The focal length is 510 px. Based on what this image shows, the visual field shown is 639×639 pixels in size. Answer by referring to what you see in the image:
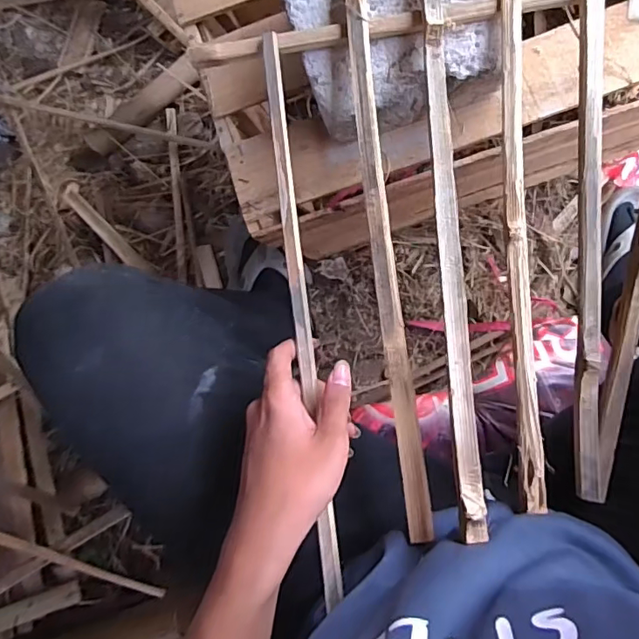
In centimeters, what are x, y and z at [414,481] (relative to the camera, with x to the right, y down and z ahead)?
(8.0, 12.2, 41.2)

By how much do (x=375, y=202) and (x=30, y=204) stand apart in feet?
2.649

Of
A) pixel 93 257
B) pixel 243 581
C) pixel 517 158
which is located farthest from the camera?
pixel 93 257

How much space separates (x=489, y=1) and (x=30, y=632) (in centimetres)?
104.7

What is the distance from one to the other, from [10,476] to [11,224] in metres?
0.423

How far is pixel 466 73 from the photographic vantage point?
42.6 centimetres

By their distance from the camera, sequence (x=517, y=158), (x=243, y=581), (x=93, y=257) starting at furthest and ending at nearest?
(x=93, y=257) > (x=517, y=158) > (x=243, y=581)

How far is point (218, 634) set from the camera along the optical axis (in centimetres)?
34.9

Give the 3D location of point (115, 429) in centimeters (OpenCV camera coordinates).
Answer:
(-14.3, 7.5, 42.4)

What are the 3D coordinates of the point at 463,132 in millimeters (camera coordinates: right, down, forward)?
(162, -207, 511)

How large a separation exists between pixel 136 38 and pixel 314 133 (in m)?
0.639

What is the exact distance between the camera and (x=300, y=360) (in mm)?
419

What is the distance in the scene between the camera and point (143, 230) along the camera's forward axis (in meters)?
0.942

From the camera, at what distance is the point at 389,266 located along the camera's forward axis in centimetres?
41.3

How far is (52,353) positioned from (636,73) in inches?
23.80

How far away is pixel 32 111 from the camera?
0.989 m

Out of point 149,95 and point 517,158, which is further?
point 149,95

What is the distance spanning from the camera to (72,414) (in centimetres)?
42.5

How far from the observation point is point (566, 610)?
282mm

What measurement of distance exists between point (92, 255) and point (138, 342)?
55.6cm

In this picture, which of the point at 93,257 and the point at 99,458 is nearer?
the point at 99,458

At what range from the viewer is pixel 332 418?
37.9cm
